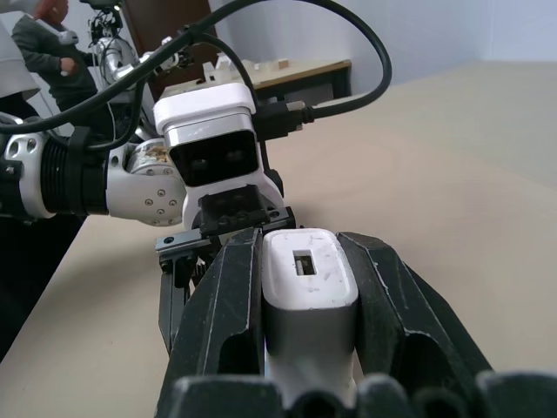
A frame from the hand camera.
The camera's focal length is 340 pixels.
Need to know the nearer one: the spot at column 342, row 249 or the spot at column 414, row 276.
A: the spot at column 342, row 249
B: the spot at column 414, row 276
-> B
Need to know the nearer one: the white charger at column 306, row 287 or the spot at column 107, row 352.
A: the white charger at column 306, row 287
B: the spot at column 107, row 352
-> A
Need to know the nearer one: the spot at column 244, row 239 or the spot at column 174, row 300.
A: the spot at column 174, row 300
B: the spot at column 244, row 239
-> B
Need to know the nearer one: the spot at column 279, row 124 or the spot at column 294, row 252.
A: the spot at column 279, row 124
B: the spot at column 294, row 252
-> B
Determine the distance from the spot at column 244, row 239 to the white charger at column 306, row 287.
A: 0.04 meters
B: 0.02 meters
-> B
